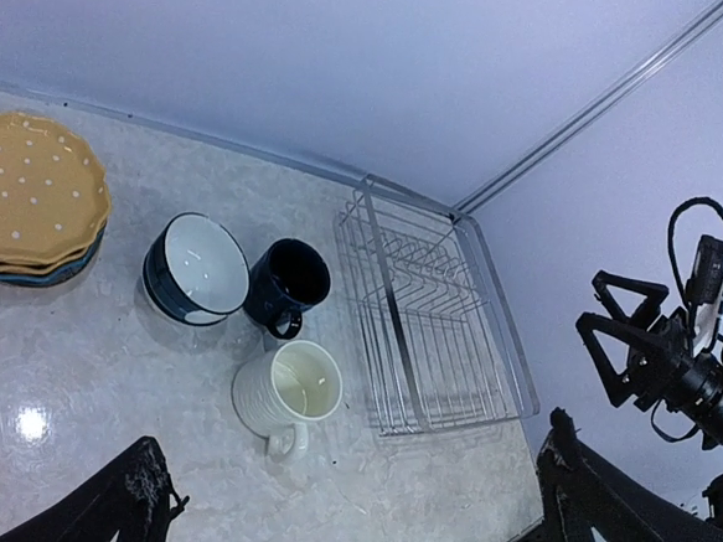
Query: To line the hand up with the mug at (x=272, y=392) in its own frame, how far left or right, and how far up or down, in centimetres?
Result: It's 7.3 centimetres to the left and 22.6 centimetres down in the gripper's frame.
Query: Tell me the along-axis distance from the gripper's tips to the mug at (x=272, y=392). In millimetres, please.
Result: About 246 millimetres.
